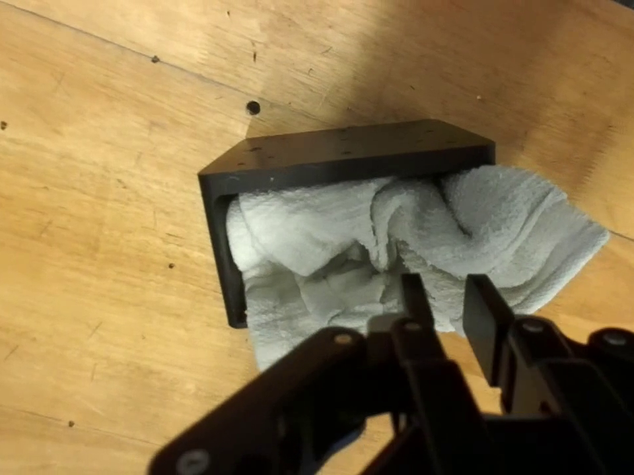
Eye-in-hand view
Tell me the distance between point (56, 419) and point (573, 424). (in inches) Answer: 17.4 inches.
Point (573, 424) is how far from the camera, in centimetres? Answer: 8.2 centimetres.
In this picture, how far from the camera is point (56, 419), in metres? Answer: 0.420 metres.
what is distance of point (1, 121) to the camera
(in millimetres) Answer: 345 millimetres.
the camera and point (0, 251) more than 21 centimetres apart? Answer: Yes.
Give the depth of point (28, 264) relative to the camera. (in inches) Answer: 14.8 inches.
